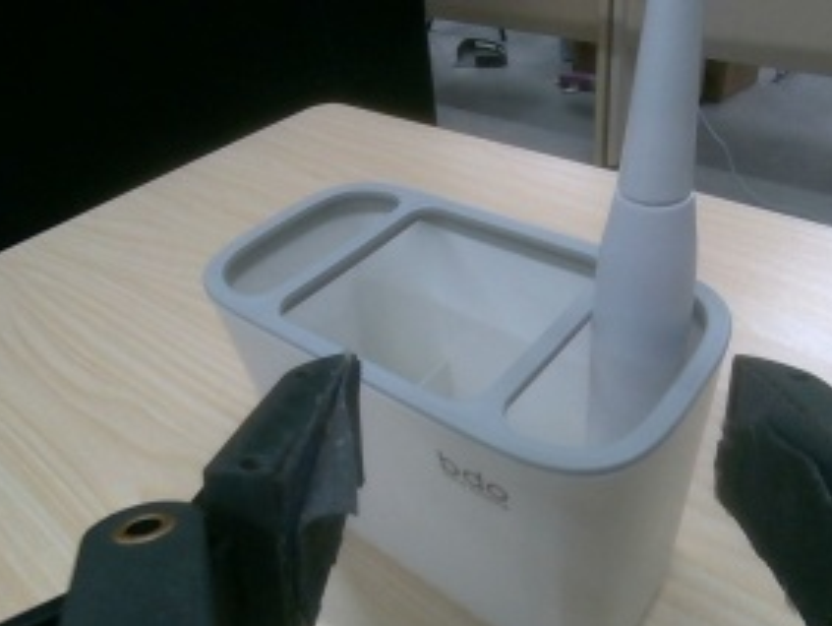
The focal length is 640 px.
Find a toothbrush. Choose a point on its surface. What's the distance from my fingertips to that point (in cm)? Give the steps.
Where the fingertips would meet: pixel (533, 391), depth ≈ 11.2 cm
Toothbrush: pixel (647, 258), depth ≈ 13.7 cm
Ahead = object depth - fingertip depth = 13.7 - 11.2 = 2.5 cm
Right of the fingertips ≈ 2.6 cm
Down from the fingertips ≈ -2.7 cm
Straight-line distance = sqrt(ahead^2 + right^2 + down^2) = sqrt(2.5^2 + 2.6^2 + (-2.7)^2) = 4.5 cm
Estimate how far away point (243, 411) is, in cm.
30.5
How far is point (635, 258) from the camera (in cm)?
13.7
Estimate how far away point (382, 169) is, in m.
0.478
